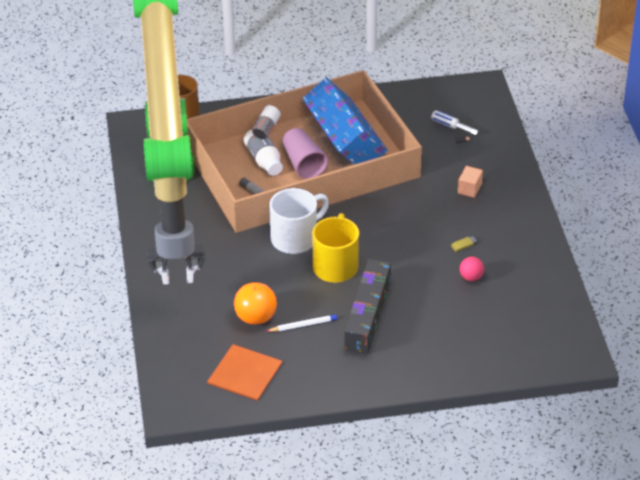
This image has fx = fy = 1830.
Q1. Tell me the distance between the camera and the mug at pixel x=294, y=219.
A1. 3.29 metres

Q2. At what distance from the camera does the battery at pixel x=266, y=122 appear?
A2. 3.49 metres

Q3. If you stretched a string from the spot at pixel x=466, y=298 straight to the block at pixel x=470, y=181, how long would it be?
A3. 0.28 metres

Q4. Camera distance of the block at pixel x=470, y=181?
A4. 3.43 metres

Q5. Find the depth of the spot at pixel x=169, y=180.
A5. 3.02 metres

Q6. In terms of distance from the camera, by what margin does the spot at pixel x=443, y=39 exceed the spot at pixel x=518, y=351?
A6. 1.79 metres

Q7. How far is it from the spot at pixel x=169, y=180 over to the battery at pixel x=266, y=122?
A7. 0.51 metres

